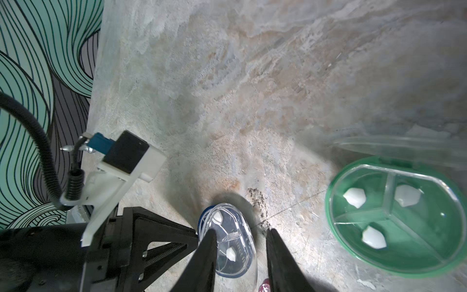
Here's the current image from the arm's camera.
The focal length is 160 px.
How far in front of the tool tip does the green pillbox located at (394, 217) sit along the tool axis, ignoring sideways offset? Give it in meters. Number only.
0.021
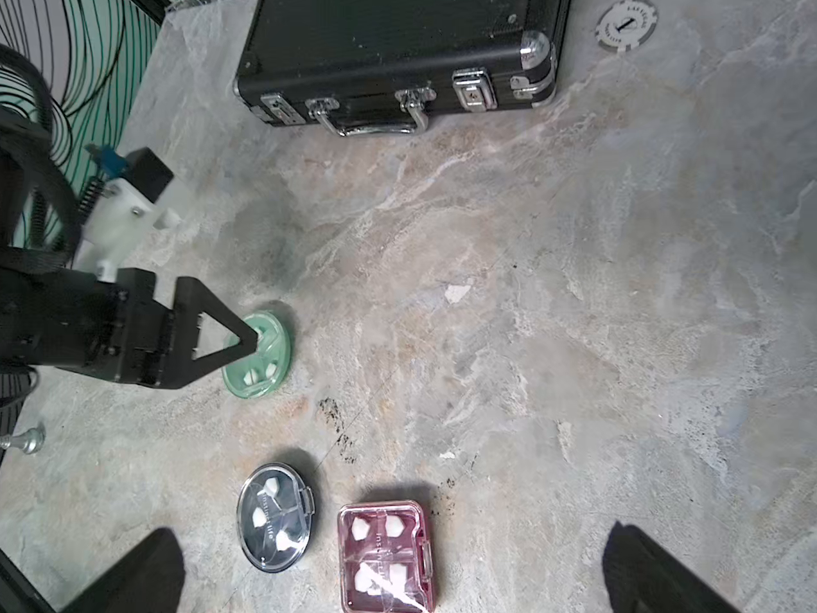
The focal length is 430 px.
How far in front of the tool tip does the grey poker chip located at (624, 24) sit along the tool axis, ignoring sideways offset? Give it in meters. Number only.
0.322
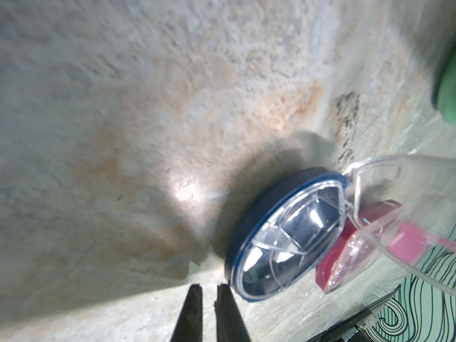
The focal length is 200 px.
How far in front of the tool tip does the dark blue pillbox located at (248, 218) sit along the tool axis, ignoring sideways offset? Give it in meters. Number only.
0.010
